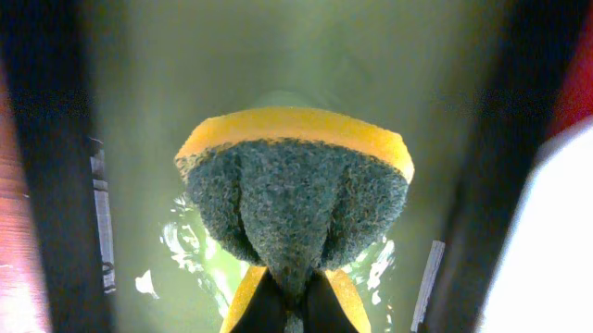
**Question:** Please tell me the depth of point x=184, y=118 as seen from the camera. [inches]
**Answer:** Roughly 5.1 in

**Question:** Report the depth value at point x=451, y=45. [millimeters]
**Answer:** Roughly 116 mm

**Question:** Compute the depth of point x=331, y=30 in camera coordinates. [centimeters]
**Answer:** Roughly 11.7 cm

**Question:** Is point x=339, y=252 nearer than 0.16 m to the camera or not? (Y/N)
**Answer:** Y

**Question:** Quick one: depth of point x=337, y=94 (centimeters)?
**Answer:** Roughly 12.4 cm

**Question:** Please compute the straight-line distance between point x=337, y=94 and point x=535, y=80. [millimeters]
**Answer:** Roughly 79 mm

